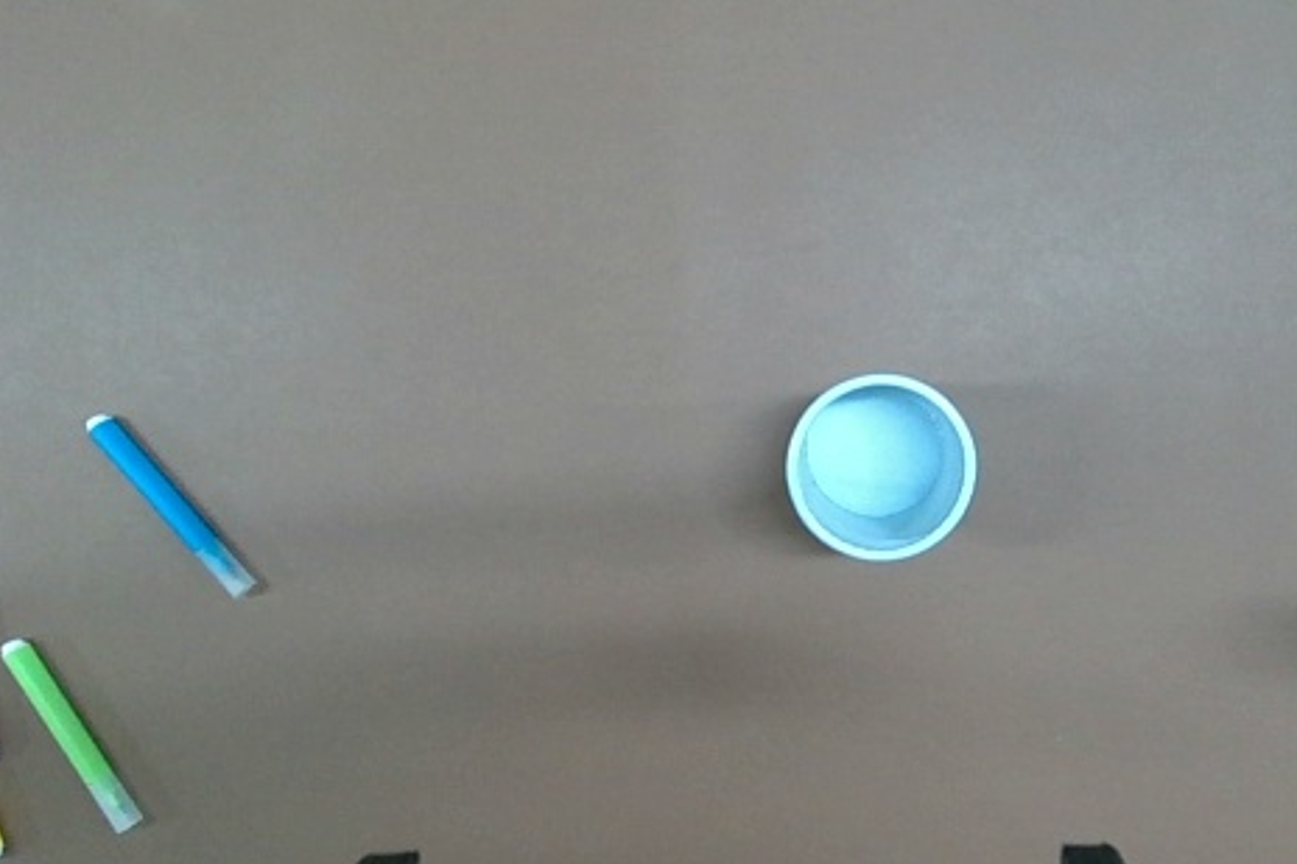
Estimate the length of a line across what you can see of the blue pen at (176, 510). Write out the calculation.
Real span ≈ 13.3 cm
Edges: (95, 417), (247, 592)
Span in the image = √((247 - 95)² + (592 - 417)²) = 232 px
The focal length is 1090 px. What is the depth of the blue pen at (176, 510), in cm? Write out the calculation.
Depth = focal length × real span / span in the image = 1090 × 13.3 / 232 = 62.5 cm
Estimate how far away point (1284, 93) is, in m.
0.581
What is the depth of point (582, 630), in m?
0.632
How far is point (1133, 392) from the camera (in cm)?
60.2
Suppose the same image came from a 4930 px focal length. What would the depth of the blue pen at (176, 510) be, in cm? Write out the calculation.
Depth = focal length × real span / span in the image = 4930 × 13.3 / 232 = 282.6 cm
